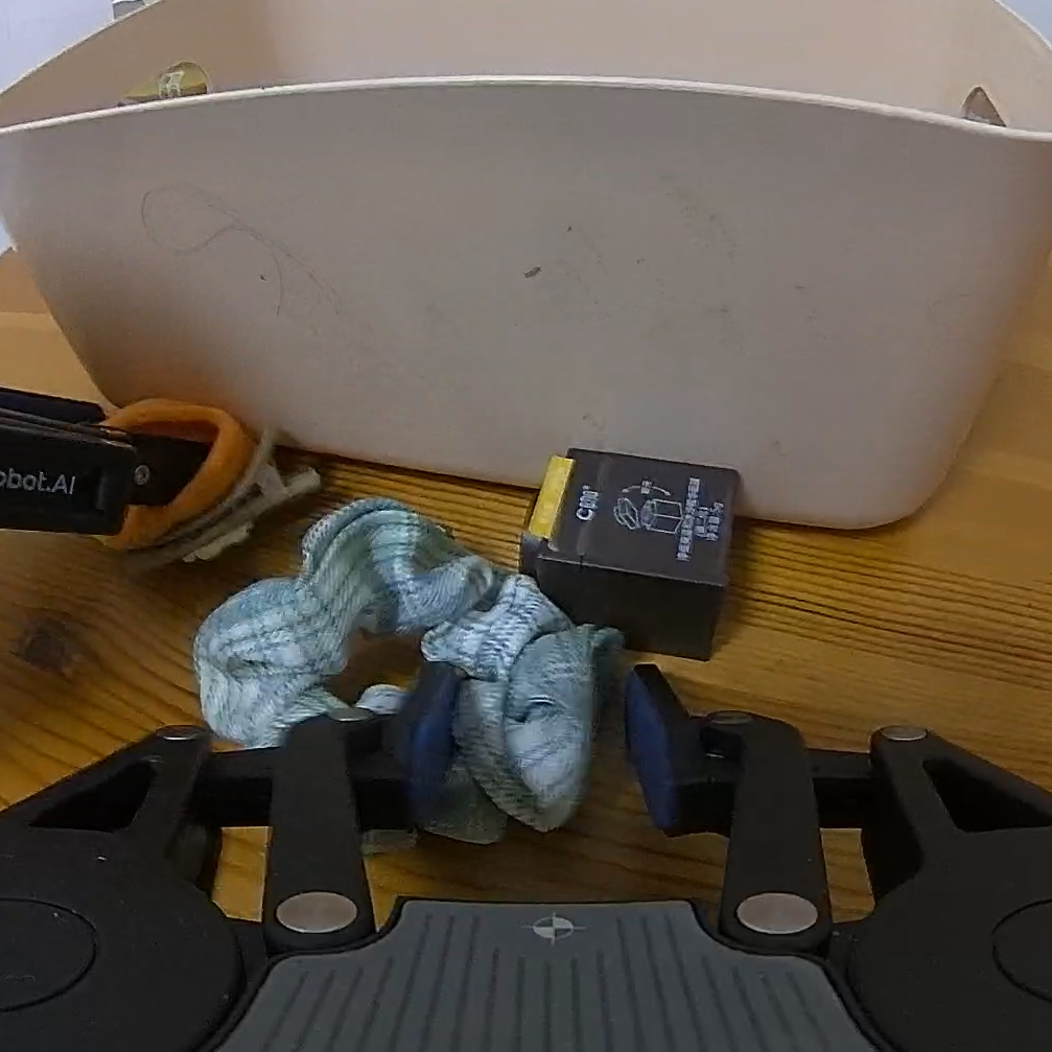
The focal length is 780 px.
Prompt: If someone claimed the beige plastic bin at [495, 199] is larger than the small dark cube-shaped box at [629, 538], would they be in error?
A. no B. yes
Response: A.

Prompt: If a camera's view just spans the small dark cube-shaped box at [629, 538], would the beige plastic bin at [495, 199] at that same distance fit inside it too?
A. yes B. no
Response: B.

